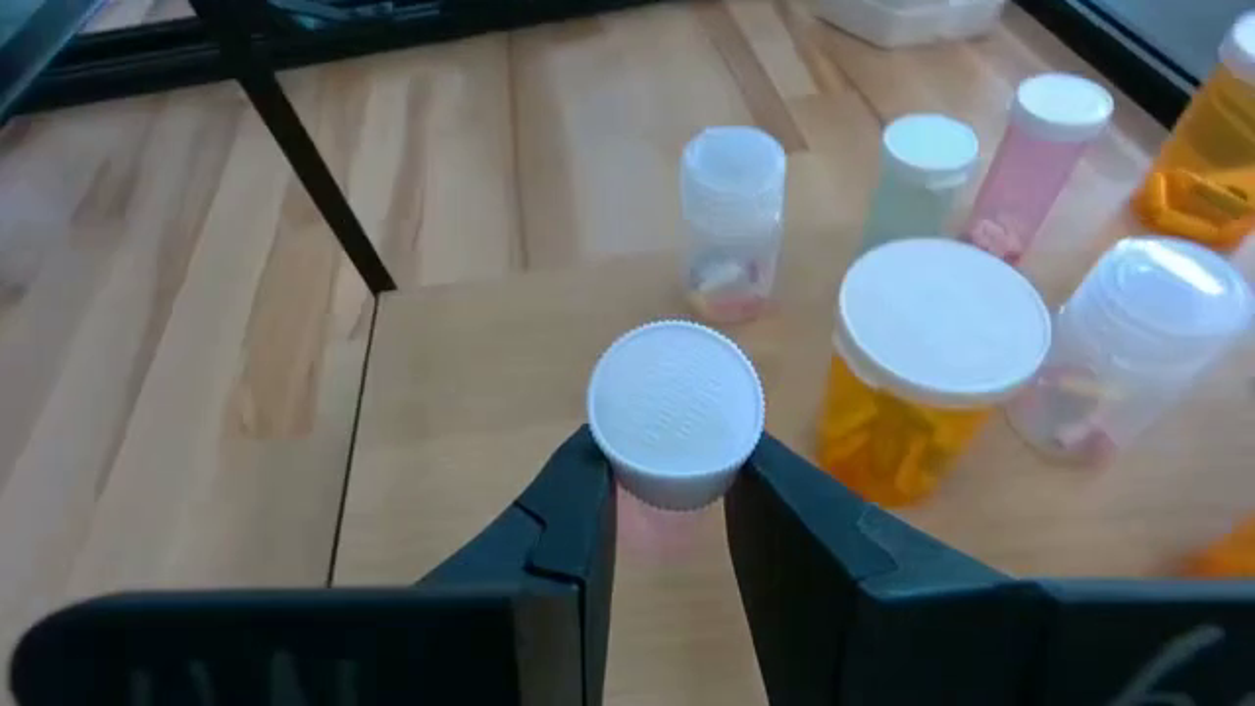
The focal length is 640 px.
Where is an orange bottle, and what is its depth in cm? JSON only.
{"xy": [1197, 197], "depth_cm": 21.4}
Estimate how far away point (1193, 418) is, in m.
0.182
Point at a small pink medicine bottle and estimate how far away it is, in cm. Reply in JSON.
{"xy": [1061, 108], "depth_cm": 17.8}
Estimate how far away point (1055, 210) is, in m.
0.234
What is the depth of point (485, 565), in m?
0.062
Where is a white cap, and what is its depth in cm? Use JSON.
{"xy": [677, 408], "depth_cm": 9.6}
